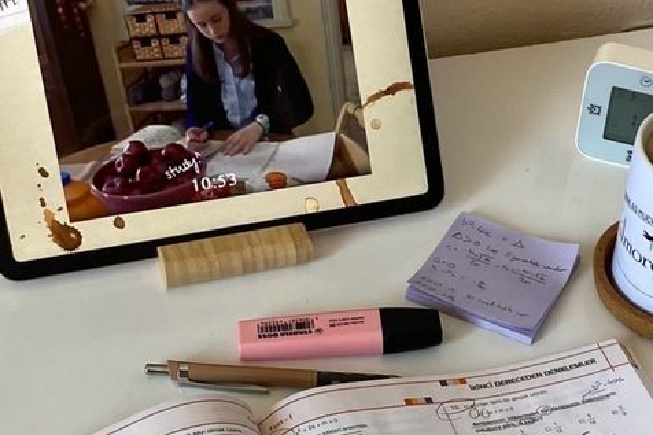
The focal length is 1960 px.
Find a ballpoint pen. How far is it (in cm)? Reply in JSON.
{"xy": [254, 376], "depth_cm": 97.3}
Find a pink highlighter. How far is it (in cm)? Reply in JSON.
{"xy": [339, 334], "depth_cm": 100.0}
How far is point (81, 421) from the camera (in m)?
0.955
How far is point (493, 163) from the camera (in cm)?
113.0
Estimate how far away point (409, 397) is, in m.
0.974
